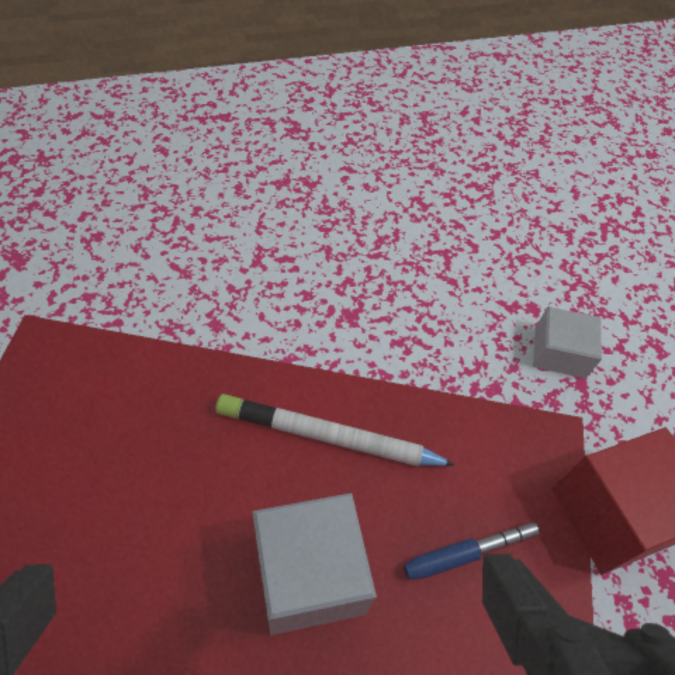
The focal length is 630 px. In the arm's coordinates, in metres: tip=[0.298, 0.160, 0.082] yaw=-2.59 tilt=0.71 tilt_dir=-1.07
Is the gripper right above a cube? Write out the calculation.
Cube: at (312, 563)
Where the gripper would land if it went straight down: (275, 653)
Offset right in the image ≈ 0.013 m
Offset up in the image ≈ 0.026 m
Image right, in the arm's axes = (cos(yaw), sin(yaw)) = (cos(-2.59), sin(-2.59)) = (-0.852, -0.524)
Image up, in the arm's axes = (-sin(yaw), cos(yaw)) = (0.524, -0.852)
Move = offset right × image right + offset up × image up = 0.013 × (-0.852, -0.524) + 0.026 × (0.524, -0.852) = (0.003, -0.029) m
New position = tip + move = (0.298, 0.160) + (0.003, -0.029) = (0.301, 0.131) m
Length of the move = √(0.003² + (-0.029)²) = 0.029 m
Lined up (within 0.02 m)? 0.029 ≥ 0.02, so no
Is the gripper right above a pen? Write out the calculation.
Pen: at (328, 432)
Where the gripper would land if it went straight down: (275, 653)
Offset right in the image ≈ 0.022 m
Offset up in the image ≈ 0.092 m
Image right, in the arm's axes = (cos(yaw), sin(yaw)) = (cos(-2.59), sin(-2.59)) = (-0.852, -0.524)
Image up, in the arm's axes = (-sin(yaw), cos(yaw)) = (0.524, -0.852)
Move = offset right × image right + offset up × image up = 0.022 × (-0.852, -0.524) + 0.092 × (0.524, -0.852) = (0.029, -0.090) m
New position = tip + move = (0.298, 0.160) + (0.029, -0.090) = (0.327, 0.070) m
Length of the move = √(0.029² + (-0.090)²) = 0.095 m
Lined up (within 0.02 m)? 0.095 ≥ 0.02, so no
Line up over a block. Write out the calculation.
Block: at (636, 499)
Where the gripper would land if it went straight down: (275, 653)
Offset right in the image ≈ 0.142 m
Offset up in the image ≈ 0.049 m
Image right, in the arm's axes = (cos(yaw), sin(yaw)) = (cos(-2.59), sin(-2.59)) = (-0.852, -0.524)
Image up, in the arm's axes = (-sin(yaw), cos(yaw)) = (0.524, -0.852)
Move = offset right × image right + offset up × image up = 0.142 × (-0.852, -0.524) + 0.049 × (0.524, -0.852) = (-0.095, -0.116) m
New position = tip + move = (0.298, 0.160) + (-0.095, -0.116) = (0.203, 0.044) m
Length of the move = √((-0.095)² + (-0.116)²) = 0.150 m
Already lined up (within 0.02 m)? 0.150 ≥ 0.02, so no
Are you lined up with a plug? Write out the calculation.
Plug: at (466, 551)
Where the gripper would land if it went straight down: (275, 653)
Offset right in the image ≈ 0.079 m
Offset up in the image ≈ 0.037 m
Image right, in the arm's axes = (cos(yaw), sin(yaw)) = (cos(-2.59), sin(-2.59)) = (-0.852, -0.524)
Image up, in the arm's axes = (-sin(yaw), cos(yaw)) = (0.524, -0.852)
Move = offset right × image right + offset up × image up = 0.079 × (-0.852, -0.524) + 0.037 × (0.524, -0.852) = (-0.048, -0.073) m
New position = tip + move = (0.298, 0.160) + (-0.048, -0.073) = (0.250, 0.087) m
Length of the move = √((-0.048)² + (-0.073)²) = 0.087 m
Lined up (within 0.02 m)? 0.087 ≥ 0.02, so no
